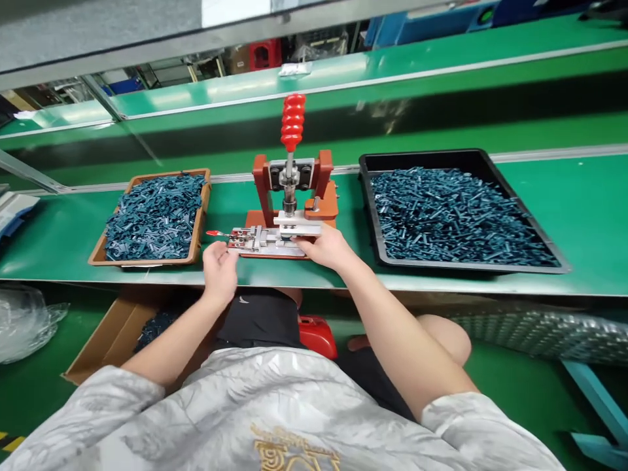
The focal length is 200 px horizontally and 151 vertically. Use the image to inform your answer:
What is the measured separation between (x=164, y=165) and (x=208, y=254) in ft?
4.216

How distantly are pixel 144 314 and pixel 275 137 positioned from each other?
1785 mm

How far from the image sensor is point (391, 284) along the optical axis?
1.488ft

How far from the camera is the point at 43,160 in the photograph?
1140 millimetres

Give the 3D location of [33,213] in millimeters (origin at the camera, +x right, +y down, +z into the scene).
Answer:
(-915, -97, 429)

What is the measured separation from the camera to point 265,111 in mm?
1357

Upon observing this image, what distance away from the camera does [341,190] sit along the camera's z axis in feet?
1.903

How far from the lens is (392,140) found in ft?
5.151

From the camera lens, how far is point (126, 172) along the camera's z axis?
47.41 inches

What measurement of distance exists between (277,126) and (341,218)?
145.5 cm

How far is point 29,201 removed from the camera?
0.408 m

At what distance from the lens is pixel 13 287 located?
728 millimetres

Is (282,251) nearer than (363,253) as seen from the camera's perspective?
Yes

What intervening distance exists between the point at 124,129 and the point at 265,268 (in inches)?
49.75

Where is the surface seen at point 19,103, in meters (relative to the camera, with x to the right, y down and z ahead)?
(-3.941, -2.463, 1.712)

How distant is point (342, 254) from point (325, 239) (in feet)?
0.149

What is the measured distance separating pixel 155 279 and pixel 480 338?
1324mm

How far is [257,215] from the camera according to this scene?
1.564 feet

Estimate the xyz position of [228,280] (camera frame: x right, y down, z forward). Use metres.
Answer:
(-0.143, 0.104, 0.325)
